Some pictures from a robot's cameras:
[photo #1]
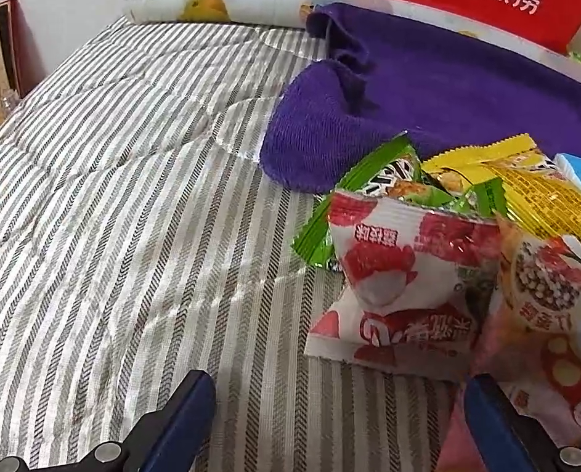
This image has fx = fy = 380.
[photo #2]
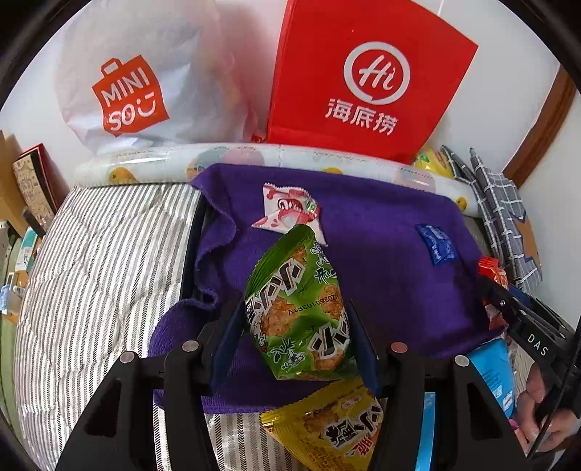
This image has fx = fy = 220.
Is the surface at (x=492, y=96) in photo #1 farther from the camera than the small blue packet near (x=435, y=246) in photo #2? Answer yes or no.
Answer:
yes
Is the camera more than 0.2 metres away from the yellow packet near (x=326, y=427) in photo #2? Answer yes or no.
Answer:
no
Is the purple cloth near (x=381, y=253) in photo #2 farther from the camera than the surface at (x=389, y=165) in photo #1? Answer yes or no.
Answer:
yes
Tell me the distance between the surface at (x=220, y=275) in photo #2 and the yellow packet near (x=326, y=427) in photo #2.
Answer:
0.13 metres
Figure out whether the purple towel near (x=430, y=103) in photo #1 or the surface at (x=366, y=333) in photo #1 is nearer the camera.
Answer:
the surface at (x=366, y=333) in photo #1
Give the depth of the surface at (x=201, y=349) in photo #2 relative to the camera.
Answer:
0.07 metres
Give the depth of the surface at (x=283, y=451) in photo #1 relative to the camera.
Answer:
0.11 metres
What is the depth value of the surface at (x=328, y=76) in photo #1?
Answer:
0.19 metres
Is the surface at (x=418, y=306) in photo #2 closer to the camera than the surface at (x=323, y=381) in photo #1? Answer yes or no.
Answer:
no
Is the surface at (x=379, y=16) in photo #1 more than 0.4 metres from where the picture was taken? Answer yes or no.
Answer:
no
